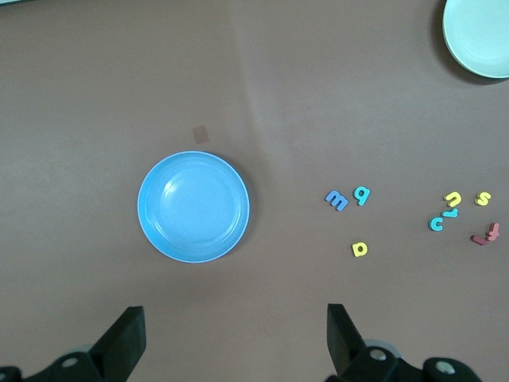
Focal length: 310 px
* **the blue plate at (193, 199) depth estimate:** 0.562 metres.
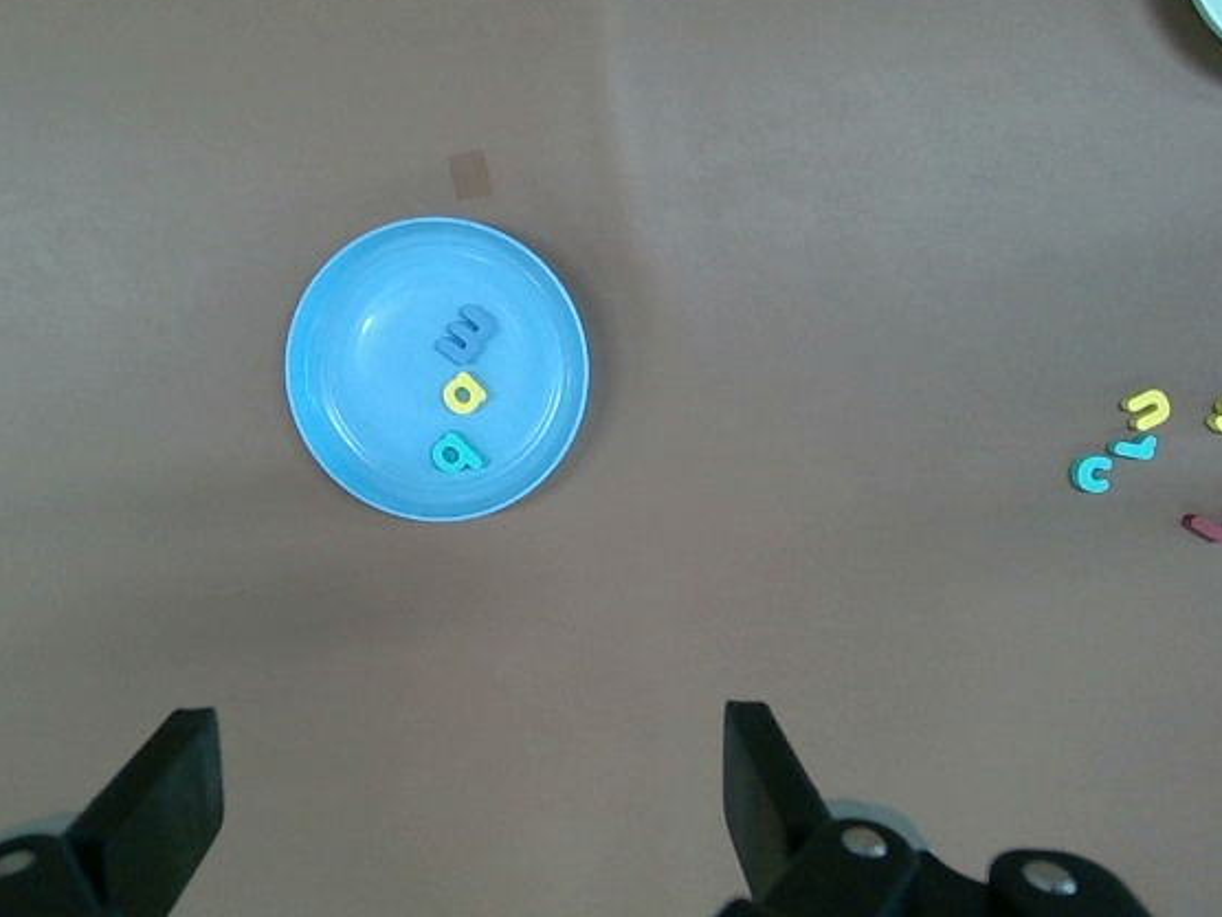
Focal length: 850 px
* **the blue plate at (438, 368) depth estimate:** 0.575 metres.
